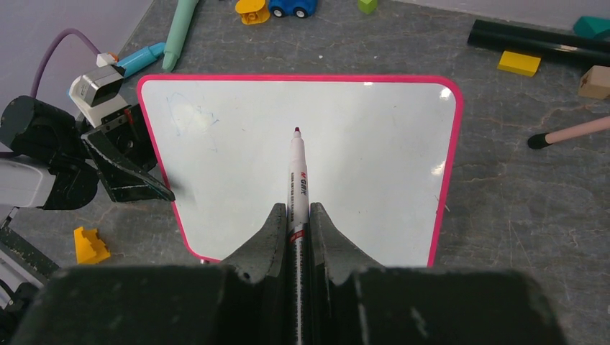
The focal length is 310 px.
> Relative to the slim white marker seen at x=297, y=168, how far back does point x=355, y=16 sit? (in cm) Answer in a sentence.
The offset in depth of point x=355, y=16 relative to the slim white marker seen at x=297, y=168 is 41.9 cm.
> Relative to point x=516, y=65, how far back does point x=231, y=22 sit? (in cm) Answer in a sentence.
The offset in depth of point x=231, y=22 relative to point x=516, y=65 is 18.9 cm.
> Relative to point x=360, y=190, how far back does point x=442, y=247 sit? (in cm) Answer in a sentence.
The offset in depth of point x=442, y=247 relative to point x=360, y=190 is 8.9 cm.
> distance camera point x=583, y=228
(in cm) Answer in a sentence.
Point x=583, y=228 sits 38.9 cm from the camera.
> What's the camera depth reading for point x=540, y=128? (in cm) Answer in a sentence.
Judging by eye, point x=540, y=128 is 43.7 cm from the camera.
